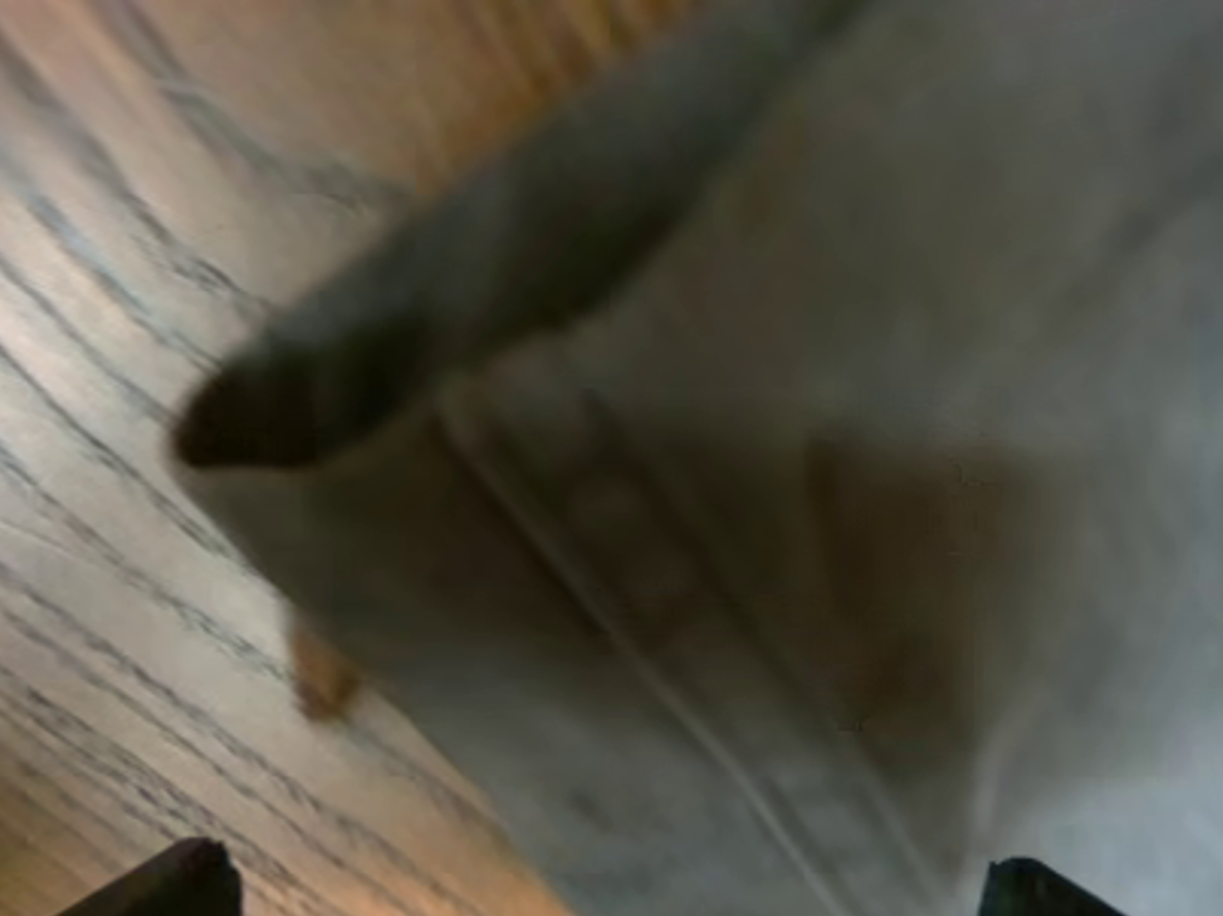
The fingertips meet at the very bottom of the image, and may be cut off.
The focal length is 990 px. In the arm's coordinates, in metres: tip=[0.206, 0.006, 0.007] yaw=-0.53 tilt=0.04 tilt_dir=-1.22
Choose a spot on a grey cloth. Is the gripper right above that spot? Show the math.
Grey cloth: at (902, 474)
Going straight down, the gripper lands at: (602, 794)
Error right in the picture ≈ 0.027 m
Error up in the picture ≈ 0.038 m
Picture right, in the arm's axes = (cos(yaw), sin(yaw)) = (cos(-0.53), sin(-0.53)) = (0.863, -0.506)
Picture up, in the arm's axes = (-sin(yaw), cos(yaw)) = (0.506, 0.863)
Move = error right · picture right + error up · picture up = 0.027 · (0.863, -0.506) + 0.038 · (0.506, 0.863) = (0.043, 0.019) m
Target = tip + move = (0.206, 0.006) + (0.043, 0.019) = (0.249, 0.025) m
Distance to move = √(0.043² + 0.019²) = 0.047 m
Lined up (within 0.02 m)? 0.047 ≥ 0.02, so no
